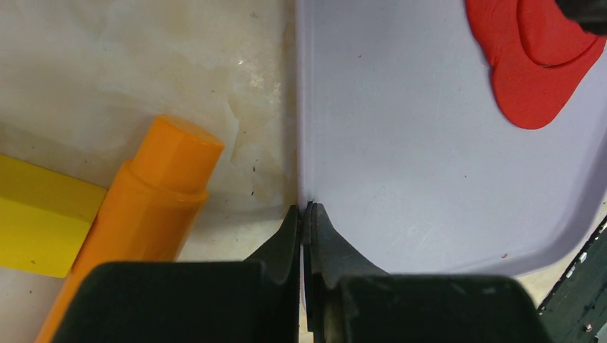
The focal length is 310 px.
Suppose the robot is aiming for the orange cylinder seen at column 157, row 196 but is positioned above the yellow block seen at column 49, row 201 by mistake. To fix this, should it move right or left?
right
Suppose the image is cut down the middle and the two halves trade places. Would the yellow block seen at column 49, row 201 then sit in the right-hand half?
yes
